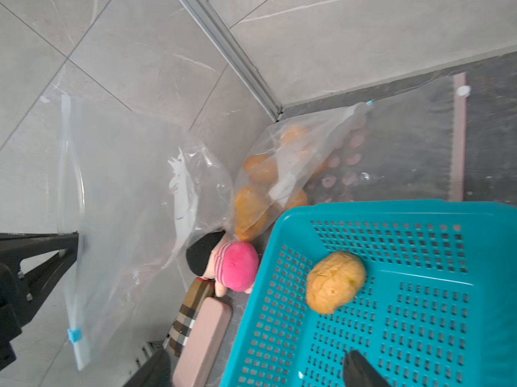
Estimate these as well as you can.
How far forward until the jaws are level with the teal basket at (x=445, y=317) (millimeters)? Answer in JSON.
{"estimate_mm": 138}

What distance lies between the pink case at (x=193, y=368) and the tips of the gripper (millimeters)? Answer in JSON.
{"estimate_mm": 435}

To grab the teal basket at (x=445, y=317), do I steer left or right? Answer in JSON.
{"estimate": "right"}

